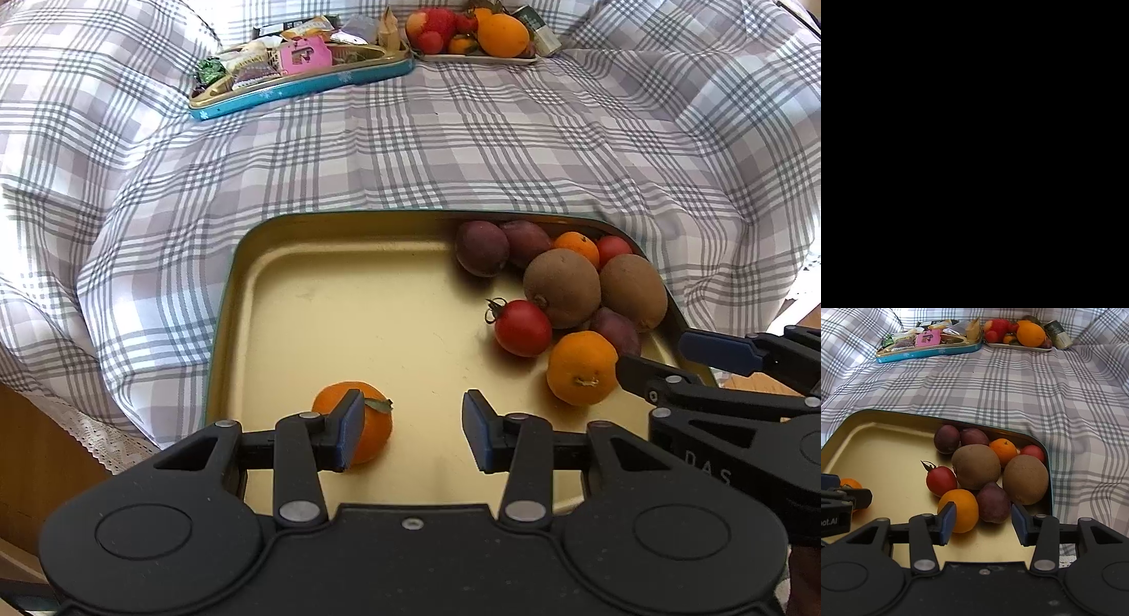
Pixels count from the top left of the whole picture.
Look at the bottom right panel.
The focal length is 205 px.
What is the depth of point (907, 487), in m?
0.248
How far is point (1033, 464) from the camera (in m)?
0.224
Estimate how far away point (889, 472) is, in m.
0.261
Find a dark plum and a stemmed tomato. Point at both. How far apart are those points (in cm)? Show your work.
Dark plum: at (995, 506), depth: about 20.2 cm
Stemmed tomato: at (941, 481), depth: about 22.6 cm
Offset in the image plane: about 6.3 cm
Depth offset = 22.6 - 20.2 = 2.4 cm
Total distance = sqrt(offset in the image plane^2 + depth offset^2) = sqrt(6.3^2 + 2.4^2) = 6.7 cm
